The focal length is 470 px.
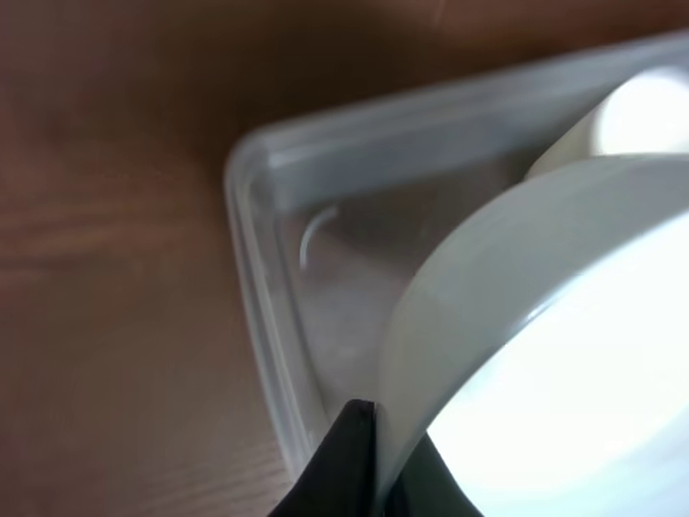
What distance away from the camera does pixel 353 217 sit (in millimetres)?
267

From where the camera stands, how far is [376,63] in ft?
0.899

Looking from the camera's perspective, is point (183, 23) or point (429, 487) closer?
point (429, 487)

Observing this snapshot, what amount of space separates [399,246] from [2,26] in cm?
24.2

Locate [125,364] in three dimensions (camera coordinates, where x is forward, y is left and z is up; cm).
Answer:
(25.0, 11.4, -5.5)

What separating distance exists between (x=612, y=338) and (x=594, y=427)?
0.086ft

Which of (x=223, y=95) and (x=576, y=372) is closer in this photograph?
(x=576, y=372)

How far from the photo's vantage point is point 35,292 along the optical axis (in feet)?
0.813

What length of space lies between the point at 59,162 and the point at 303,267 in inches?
5.49

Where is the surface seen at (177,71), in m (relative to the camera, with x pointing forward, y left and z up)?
(0.262, 0.092, 0.103)

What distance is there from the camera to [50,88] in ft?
0.836

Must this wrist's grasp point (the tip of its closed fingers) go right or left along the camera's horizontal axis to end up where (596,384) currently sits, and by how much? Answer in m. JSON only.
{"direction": "right", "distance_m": 0.063}

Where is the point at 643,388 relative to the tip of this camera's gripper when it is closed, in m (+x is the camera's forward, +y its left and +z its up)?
(0.024, -0.076, 0.000)

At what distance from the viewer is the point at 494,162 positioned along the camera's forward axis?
10.91 inches

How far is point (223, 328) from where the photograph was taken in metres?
0.256

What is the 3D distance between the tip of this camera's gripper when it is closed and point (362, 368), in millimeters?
169

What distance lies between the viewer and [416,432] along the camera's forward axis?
7.3cm

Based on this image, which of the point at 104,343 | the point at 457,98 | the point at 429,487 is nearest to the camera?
the point at 429,487

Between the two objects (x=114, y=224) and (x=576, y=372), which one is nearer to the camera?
(x=576, y=372)

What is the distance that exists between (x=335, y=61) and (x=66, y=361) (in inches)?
8.61

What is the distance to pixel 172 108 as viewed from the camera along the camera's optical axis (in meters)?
0.260

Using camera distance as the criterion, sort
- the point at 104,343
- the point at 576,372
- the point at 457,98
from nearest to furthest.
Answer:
the point at 576,372
the point at 104,343
the point at 457,98

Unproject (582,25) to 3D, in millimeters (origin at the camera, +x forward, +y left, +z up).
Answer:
(291, -153, 150)

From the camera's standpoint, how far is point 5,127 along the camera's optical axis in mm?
251

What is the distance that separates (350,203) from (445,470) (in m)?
0.213

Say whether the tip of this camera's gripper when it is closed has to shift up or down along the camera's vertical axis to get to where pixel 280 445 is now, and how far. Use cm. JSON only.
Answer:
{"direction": "down", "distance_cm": 6.8}

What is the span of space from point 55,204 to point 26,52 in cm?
8.3
